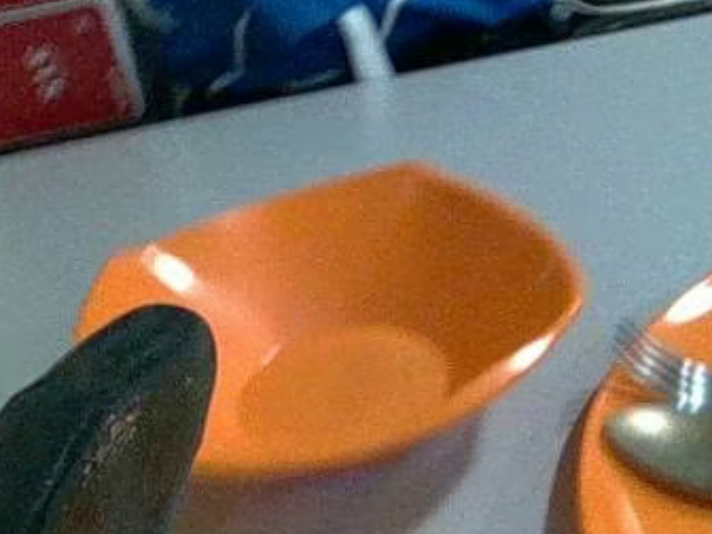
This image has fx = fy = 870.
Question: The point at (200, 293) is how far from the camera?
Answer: 38.7 cm

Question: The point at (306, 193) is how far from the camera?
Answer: 41.2 cm

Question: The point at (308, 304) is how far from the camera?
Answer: 39.8 cm

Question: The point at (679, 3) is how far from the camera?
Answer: 74.8 cm

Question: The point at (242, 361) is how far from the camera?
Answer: 37.8 cm

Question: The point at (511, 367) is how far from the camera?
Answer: 26.6 cm

